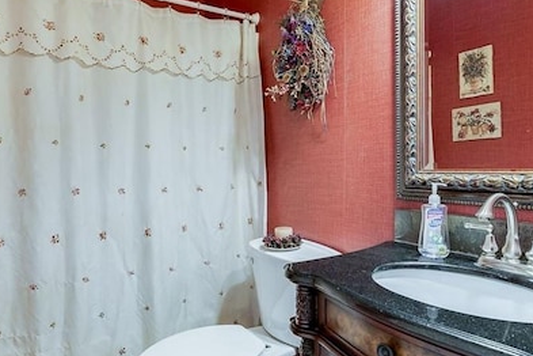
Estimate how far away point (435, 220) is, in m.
0.973
